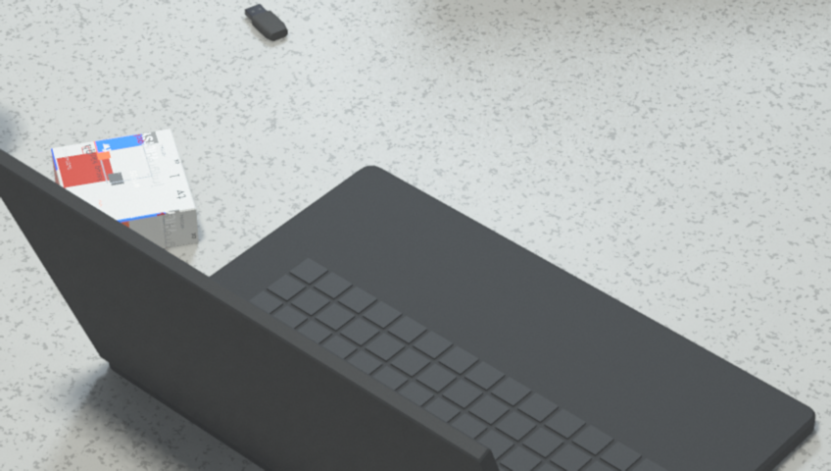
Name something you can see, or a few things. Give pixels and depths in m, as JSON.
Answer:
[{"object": "USB stick", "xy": [267, 23], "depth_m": 1.686}]

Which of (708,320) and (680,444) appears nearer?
(680,444)

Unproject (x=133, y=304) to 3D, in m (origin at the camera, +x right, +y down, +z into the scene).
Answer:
(-0.143, 0.035, 1.305)

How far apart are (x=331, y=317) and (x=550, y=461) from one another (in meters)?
0.165

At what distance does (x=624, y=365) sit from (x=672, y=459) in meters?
0.076

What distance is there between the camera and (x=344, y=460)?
1265 millimetres

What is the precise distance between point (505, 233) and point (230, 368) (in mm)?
309

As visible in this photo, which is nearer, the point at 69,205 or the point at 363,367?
the point at 69,205

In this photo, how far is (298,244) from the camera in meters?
1.513

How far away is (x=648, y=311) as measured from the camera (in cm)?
148.6

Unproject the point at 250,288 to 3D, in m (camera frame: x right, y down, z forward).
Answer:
(-0.095, 0.031, 1.484)

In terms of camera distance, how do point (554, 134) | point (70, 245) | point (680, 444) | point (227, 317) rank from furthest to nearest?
point (554, 134)
point (680, 444)
point (70, 245)
point (227, 317)

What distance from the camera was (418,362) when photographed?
1.435m

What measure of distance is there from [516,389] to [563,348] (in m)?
0.043

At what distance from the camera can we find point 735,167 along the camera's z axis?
1585mm

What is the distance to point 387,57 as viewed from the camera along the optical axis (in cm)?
167.1

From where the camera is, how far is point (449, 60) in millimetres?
1669

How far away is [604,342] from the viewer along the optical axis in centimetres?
144.9
